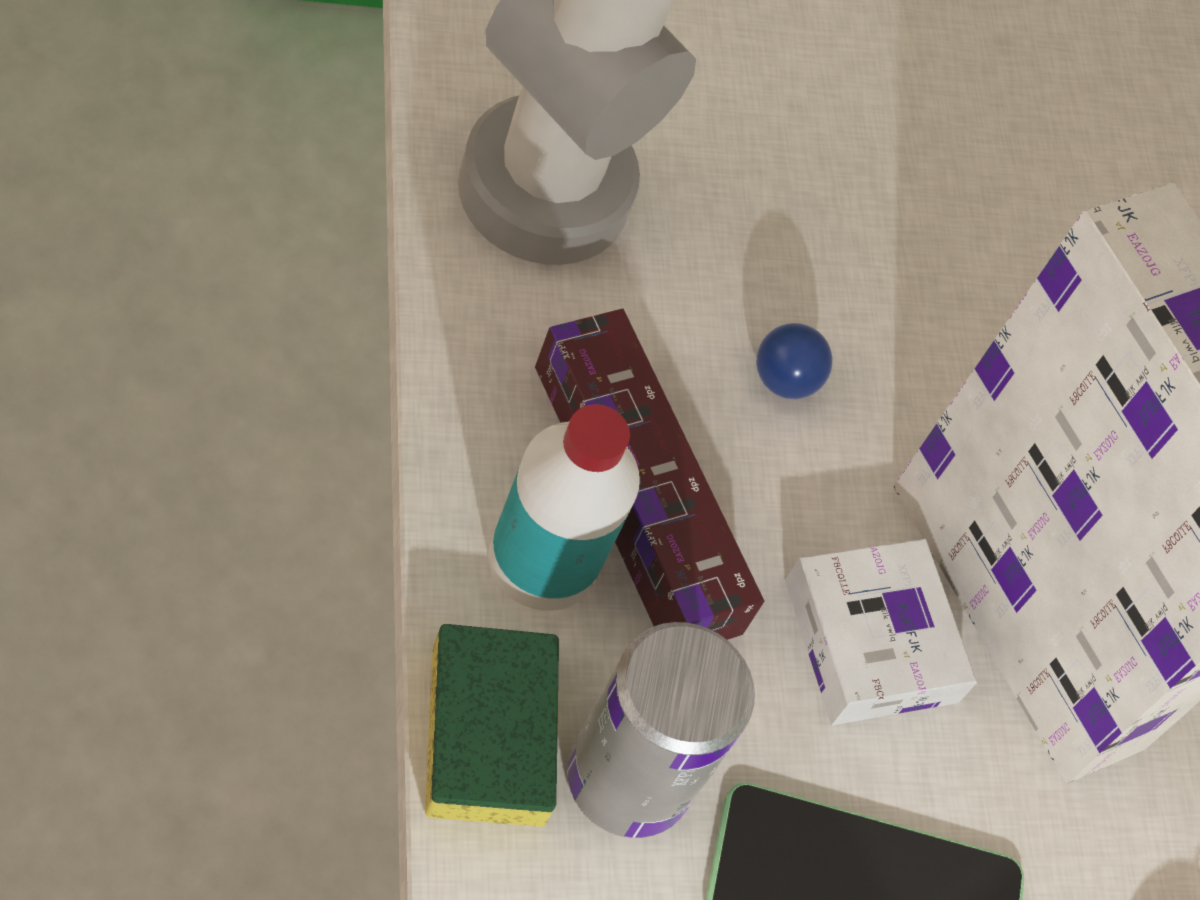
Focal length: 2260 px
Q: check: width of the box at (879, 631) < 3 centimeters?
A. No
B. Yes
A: A.
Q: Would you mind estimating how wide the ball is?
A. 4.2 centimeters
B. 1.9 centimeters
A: A.
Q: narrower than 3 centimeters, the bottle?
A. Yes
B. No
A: B.
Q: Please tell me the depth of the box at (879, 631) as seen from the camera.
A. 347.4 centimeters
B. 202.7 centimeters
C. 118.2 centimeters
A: C.
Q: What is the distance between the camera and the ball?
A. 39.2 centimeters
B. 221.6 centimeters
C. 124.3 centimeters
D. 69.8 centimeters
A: C.
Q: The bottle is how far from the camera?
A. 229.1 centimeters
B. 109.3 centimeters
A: B.
